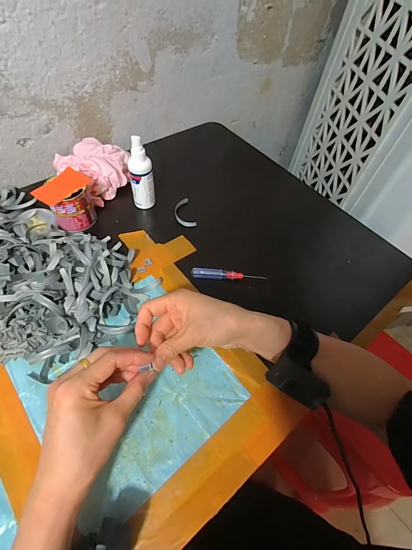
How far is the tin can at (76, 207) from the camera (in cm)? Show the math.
Edge pixels: (56, 222), (93, 204)
Actual size across the view ≈ 6.8 cm
Apparent size = sqrt((93 - 56)^2 + (222 - 204)^2) = 41 px
Focal length ≈ 280 px
Distance = focal length * actual size / apparent size = 280 * 6.8 / 41 = 46.4 cm
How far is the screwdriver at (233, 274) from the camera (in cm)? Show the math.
Edge pixels: (190, 272), (267, 278)
Actual size across the view ≈ 12.3 cm
Apparent size = sqrt((267 - 190)^2 + (278 - 272)^2) = 77 px
Distance = focal length * actual size / apparent size = 280 * 12.3 / 77 = 44.7 cm
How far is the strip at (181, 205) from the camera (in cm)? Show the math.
Edge pixels: (184, 198), (193, 227)
Actual size across the view ≈ 5.8 cm
Apparent size = sqrt((193 - 184)^2 + (227 - 198)^2) = 30 px
Distance = focal length * actual size / apparent size = 280 * 5.8 / 30 = 54.1 cm
